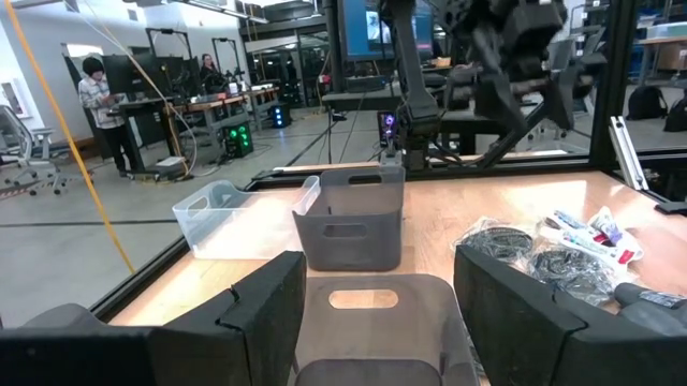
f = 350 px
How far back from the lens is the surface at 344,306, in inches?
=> The z-distance from the camera to the surface at 344,306 is 15.5 inches.
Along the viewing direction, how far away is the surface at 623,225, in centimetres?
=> Measured from the camera, the surface at 623,225 is 48.0 centimetres away.
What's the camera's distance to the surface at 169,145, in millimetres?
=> The estimated depth of the surface at 169,145 from the camera is 4649 millimetres.
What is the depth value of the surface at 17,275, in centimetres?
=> The z-distance from the camera to the surface at 17,275 is 247.3 centimetres.
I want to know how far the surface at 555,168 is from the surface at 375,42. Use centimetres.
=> As the crow flies, the surface at 555,168 to the surface at 375,42 is 86.7 centimetres.
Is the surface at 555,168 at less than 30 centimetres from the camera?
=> No
